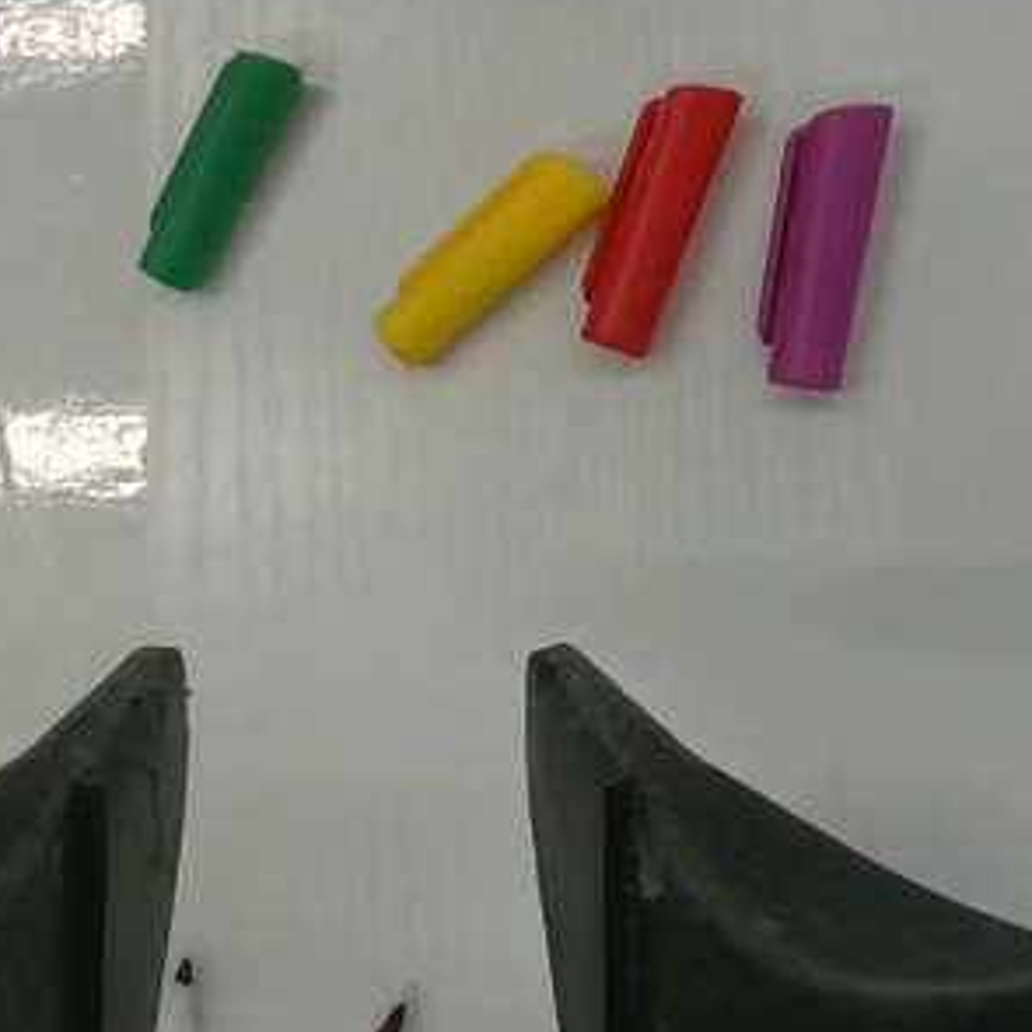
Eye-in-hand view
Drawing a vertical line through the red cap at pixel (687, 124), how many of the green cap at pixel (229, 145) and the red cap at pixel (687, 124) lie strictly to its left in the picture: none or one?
one
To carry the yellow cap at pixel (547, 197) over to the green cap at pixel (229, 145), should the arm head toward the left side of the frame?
yes
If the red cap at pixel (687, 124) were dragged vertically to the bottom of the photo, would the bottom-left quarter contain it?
no
